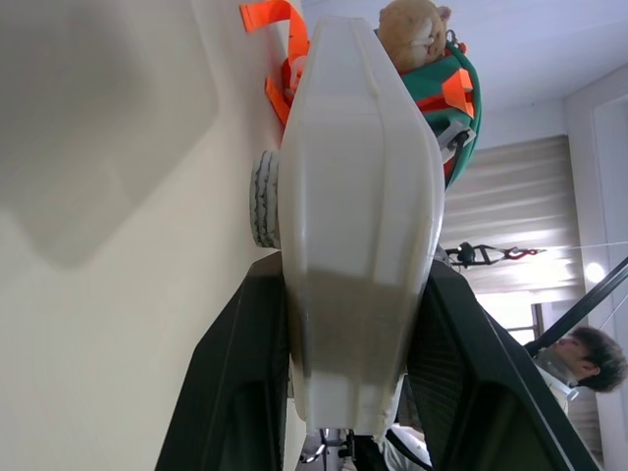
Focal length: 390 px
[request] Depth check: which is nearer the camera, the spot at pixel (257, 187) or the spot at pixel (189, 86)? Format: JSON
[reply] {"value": "spot at pixel (257, 187)"}
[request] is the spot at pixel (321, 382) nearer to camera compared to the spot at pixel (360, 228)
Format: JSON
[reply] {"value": false}
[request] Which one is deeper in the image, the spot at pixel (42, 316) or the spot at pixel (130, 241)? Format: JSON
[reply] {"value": "spot at pixel (130, 241)"}
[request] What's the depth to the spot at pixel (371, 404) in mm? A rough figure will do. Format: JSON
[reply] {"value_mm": 91}
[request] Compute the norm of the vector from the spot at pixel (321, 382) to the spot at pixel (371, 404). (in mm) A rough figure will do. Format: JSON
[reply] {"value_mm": 15}
